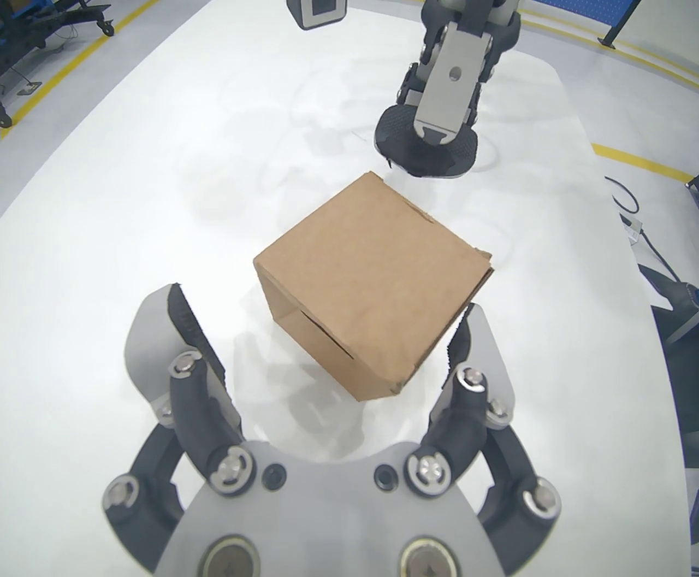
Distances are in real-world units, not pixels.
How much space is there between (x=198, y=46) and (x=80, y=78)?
1821 mm

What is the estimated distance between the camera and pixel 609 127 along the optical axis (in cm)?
134.1

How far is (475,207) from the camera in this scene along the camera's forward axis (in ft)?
0.815

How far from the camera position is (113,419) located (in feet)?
0.480

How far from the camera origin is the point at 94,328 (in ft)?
0.554

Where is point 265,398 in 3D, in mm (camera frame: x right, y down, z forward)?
(-42, 65, 159)

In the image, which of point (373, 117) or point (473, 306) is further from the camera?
point (373, 117)

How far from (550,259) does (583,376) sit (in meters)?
0.105

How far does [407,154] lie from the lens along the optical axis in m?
0.142

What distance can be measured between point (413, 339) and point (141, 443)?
0.161 meters

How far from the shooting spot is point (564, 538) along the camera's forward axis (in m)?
0.139

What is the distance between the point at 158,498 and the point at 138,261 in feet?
0.591

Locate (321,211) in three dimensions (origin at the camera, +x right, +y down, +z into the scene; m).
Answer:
(-0.006, -0.039, 0.125)

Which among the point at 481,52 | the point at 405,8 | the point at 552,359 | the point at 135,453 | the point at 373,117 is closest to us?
the point at 481,52

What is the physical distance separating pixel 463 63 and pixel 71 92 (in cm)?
211.9

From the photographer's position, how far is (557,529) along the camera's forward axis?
141 millimetres

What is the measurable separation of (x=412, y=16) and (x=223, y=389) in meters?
2.708

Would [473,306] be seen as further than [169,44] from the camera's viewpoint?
No

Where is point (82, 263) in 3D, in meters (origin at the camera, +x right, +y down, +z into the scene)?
(-0.191, -0.023, 0.188)

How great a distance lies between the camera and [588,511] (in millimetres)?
146

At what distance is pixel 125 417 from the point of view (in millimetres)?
147

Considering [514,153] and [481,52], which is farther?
[514,153]

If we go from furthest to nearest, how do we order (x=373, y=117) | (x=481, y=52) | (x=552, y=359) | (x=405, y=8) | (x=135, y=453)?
(x=405, y=8)
(x=373, y=117)
(x=552, y=359)
(x=135, y=453)
(x=481, y=52)
